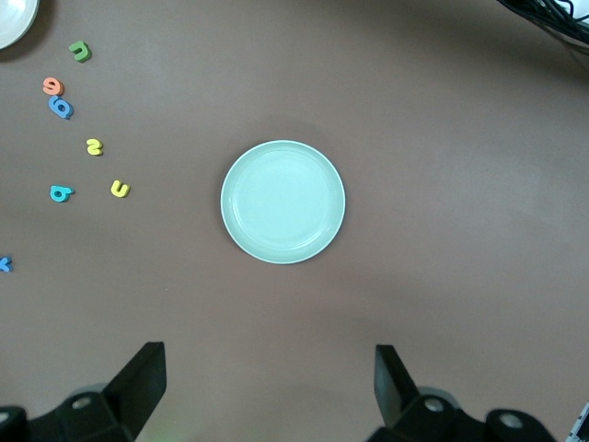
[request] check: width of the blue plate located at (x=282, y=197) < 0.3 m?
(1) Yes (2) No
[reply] (1)
